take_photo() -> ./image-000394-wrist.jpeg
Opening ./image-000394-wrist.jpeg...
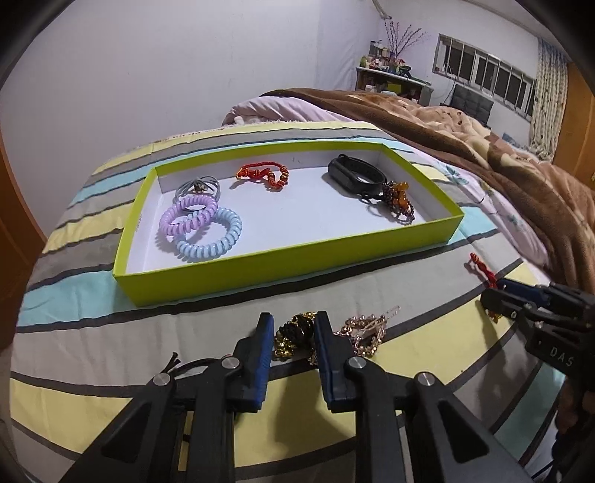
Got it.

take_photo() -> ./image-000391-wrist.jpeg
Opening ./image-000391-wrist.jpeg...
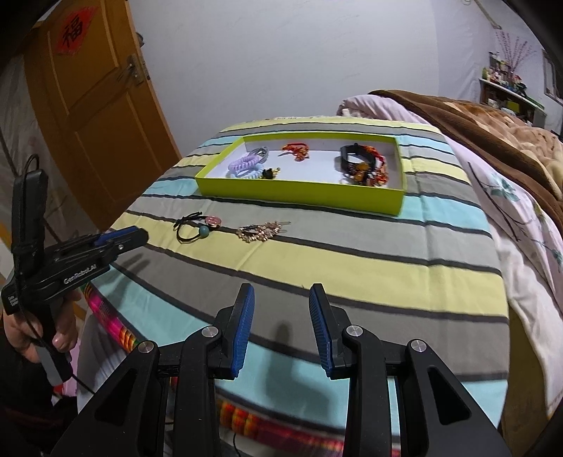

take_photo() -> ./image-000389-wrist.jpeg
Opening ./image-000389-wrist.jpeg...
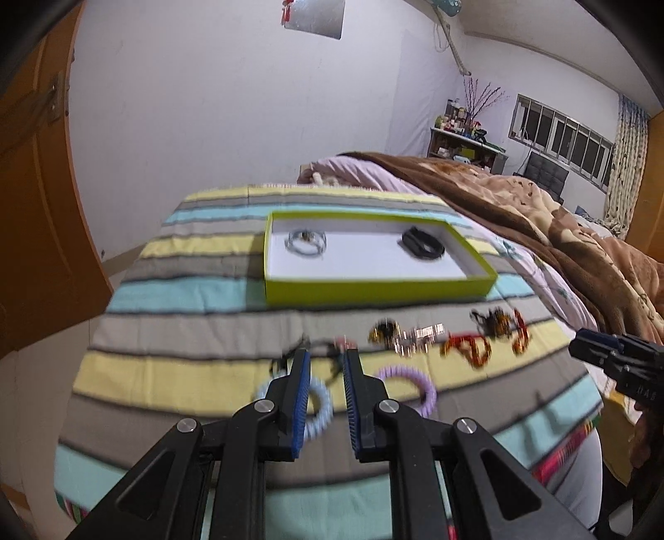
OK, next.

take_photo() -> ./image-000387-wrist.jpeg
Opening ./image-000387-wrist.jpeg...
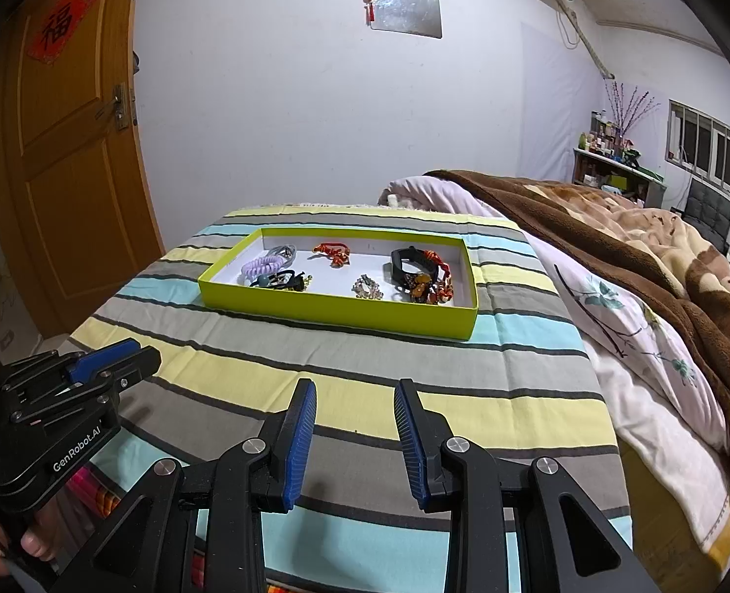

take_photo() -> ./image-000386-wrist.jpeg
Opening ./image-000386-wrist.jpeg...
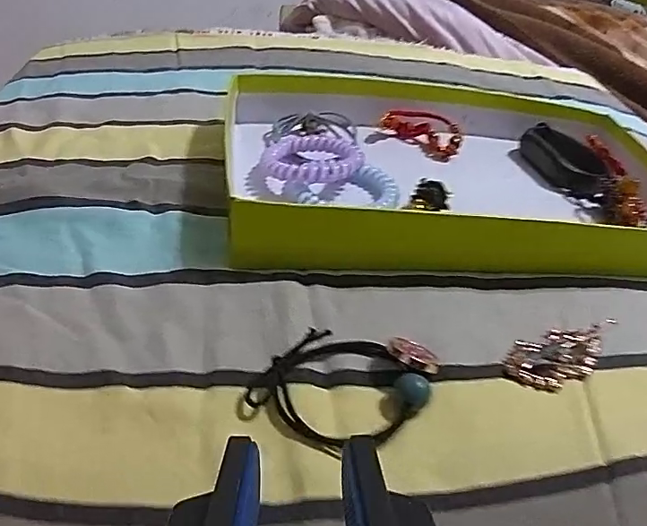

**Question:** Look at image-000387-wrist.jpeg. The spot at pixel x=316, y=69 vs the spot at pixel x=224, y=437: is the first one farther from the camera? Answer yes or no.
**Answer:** yes

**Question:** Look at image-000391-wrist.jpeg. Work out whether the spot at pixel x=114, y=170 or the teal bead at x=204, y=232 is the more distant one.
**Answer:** spot at pixel x=114, y=170

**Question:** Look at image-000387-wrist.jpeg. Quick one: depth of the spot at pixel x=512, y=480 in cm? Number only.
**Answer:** 6.5

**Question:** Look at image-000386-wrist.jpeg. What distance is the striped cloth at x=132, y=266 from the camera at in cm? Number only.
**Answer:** 22.5

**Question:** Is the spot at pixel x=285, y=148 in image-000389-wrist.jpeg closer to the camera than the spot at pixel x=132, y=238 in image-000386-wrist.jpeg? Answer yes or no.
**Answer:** no

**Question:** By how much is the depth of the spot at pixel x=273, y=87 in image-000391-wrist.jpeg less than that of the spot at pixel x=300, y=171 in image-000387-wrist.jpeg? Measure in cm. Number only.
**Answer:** 19.6

